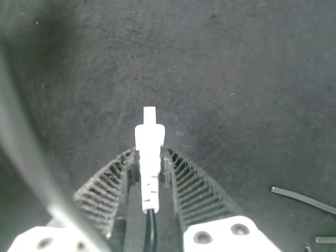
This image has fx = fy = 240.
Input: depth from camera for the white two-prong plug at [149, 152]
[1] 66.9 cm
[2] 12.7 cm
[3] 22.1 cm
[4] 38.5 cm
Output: 2
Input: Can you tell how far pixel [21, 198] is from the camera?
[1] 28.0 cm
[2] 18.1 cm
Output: 2
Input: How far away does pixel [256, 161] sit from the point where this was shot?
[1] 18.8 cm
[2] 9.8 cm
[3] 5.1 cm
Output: 1
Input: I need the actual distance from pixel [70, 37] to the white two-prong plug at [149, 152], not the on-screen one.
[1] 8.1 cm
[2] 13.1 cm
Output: 2
